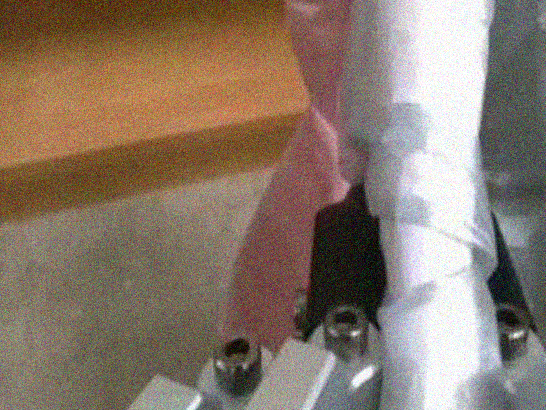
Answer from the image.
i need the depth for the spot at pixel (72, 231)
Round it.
Roughly 18 inches
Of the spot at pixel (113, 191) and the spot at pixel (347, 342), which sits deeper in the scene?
The spot at pixel (113, 191)
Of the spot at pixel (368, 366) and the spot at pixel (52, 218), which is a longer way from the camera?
The spot at pixel (52, 218)
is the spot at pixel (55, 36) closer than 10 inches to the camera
No
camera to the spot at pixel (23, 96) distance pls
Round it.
Roughly 16 inches
